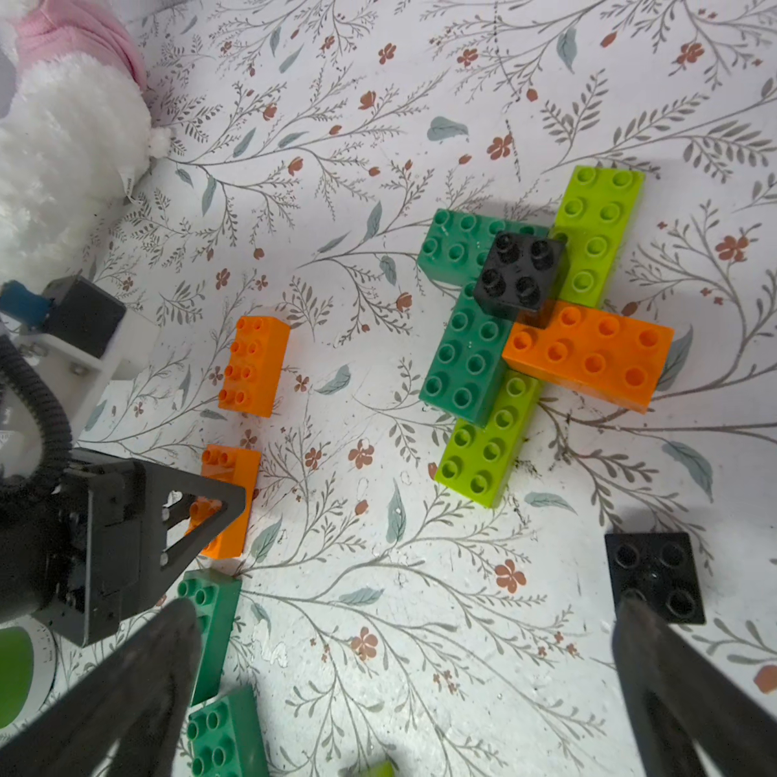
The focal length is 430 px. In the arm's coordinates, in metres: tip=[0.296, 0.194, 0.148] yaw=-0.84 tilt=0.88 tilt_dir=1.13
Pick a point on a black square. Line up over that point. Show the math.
Black square: at (652, 568)
Spot straight below the gripper: (530, 580)
Error right in the image ≈ 0.053 m
Error up in the image ≈ 0.007 m
Image right, in the arm's axes = (cos(yaw), sin(yaw)) = (cos(-0.84), sin(-0.84)) = (0.667, -0.745)
Image up, in the arm's axes = (-sin(yaw), cos(yaw)) = (0.745, 0.667)
Move = error right · image right + error up · image up = 0.053 · (0.667, -0.745) + 0.007 · (0.745, 0.667) = (0.041, -0.035) m
New position = tip + move = (0.296, 0.194) + (0.041, -0.035) = (0.337, 0.159) m
Length of the move = √(0.041² + (-0.035)²) = 0.054 m
Lined up before moving (within 0.02 m)? 0.054 ≥ 0.02, so no
